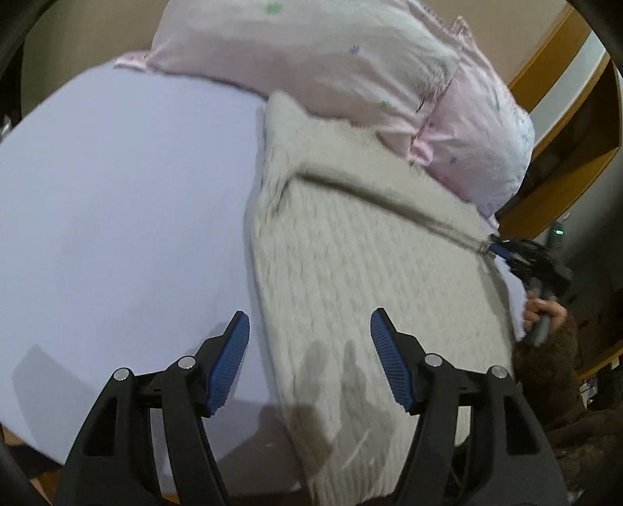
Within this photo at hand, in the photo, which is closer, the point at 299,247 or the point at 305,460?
the point at 305,460

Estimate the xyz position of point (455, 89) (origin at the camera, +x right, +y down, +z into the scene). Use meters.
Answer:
(0.337, -0.385, 0.369)

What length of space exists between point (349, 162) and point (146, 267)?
25.8 cm

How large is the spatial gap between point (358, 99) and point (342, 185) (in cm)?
20.5

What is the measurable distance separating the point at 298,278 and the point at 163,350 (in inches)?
3.54

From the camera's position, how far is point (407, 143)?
41.4 centimetres

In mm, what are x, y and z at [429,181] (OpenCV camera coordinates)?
(255, -160, 442)

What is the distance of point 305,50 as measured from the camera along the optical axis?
9.77 inches

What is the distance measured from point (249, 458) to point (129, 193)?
171 millimetres

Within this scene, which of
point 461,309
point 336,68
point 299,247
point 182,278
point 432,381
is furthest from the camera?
point 336,68

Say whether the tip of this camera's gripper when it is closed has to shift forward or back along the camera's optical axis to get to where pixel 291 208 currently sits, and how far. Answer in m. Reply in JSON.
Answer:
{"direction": "forward", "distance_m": 0.054}

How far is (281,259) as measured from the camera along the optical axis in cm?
15.1

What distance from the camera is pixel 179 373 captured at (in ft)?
0.210

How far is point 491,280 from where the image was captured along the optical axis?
352 millimetres

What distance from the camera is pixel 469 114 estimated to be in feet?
1.254

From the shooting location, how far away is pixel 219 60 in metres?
0.244

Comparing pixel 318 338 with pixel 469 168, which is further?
pixel 469 168

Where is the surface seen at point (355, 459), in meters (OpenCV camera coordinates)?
(0.027, 0.114, 0.098)

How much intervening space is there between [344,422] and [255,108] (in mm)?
337

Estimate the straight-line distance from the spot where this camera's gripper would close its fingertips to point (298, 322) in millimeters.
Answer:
6

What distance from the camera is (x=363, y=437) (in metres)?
0.109

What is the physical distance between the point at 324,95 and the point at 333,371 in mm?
367

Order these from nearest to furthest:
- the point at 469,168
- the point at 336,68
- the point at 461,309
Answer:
the point at 461,309
the point at 336,68
the point at 469,168

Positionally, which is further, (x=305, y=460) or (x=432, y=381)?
(x=305, y=460)

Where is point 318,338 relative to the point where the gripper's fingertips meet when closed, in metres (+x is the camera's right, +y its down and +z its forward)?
(0.006, 0.012, 0.003)

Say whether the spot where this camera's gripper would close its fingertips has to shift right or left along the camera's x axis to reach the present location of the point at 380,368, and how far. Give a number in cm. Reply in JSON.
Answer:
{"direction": "right", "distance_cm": 4.8}

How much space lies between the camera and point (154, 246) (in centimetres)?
11.8
